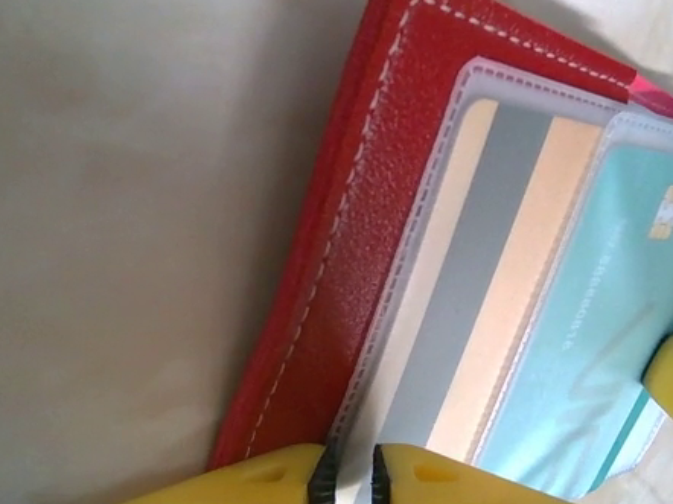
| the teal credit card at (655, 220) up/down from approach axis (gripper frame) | Up by 27 mm |
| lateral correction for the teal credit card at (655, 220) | Right |
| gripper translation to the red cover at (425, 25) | Right by 8 mm; up by 66 mm; back by 1 mm |
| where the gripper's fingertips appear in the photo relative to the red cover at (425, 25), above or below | Below |
